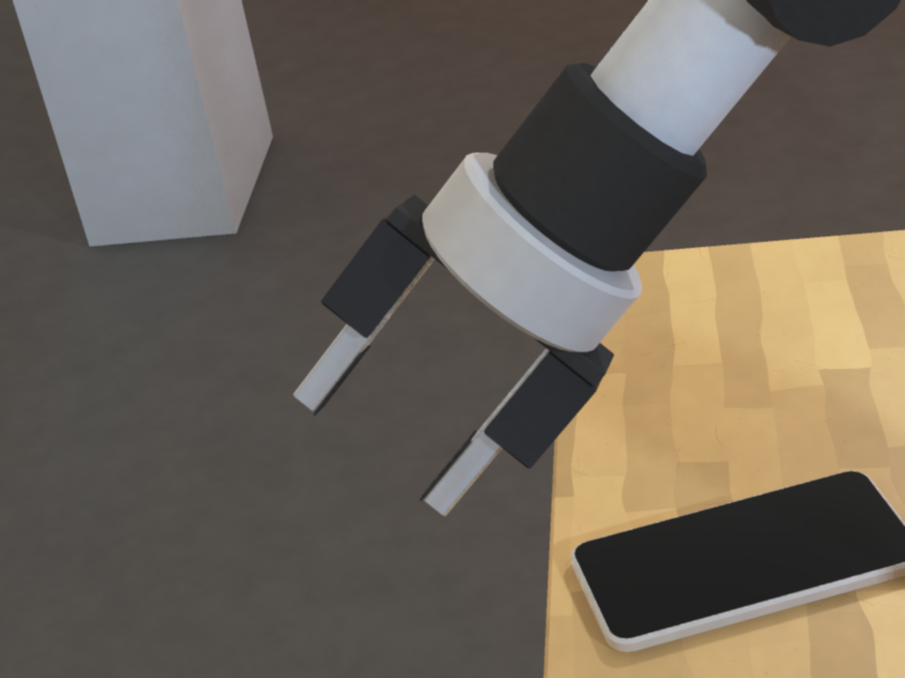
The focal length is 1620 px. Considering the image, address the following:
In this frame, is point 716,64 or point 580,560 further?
point 580,560

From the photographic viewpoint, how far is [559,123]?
491mm

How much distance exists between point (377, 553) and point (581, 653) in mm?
1219

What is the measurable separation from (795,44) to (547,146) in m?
2.606

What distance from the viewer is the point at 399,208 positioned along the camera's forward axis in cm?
52.0

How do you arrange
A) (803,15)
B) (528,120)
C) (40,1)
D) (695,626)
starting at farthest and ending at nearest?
(40,1) > (695,626) > (528,120) > (803,15)

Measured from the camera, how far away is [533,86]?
2.996m

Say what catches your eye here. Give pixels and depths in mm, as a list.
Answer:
- phone (741, 560): 774 mm

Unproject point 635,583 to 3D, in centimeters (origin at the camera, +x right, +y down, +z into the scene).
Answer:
(8.7, 11.6, 77.2)

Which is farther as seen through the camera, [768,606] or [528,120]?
[768,606]

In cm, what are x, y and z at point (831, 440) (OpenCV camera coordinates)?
(19.9, 5.4, 85.2)

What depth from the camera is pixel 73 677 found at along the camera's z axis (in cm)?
185.2

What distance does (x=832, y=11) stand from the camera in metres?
0.466

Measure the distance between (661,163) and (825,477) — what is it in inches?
14.76

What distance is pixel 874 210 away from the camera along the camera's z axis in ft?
8.038

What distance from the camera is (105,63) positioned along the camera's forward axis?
2.527 metres

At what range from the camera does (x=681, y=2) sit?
478mm

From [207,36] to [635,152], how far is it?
2210mm
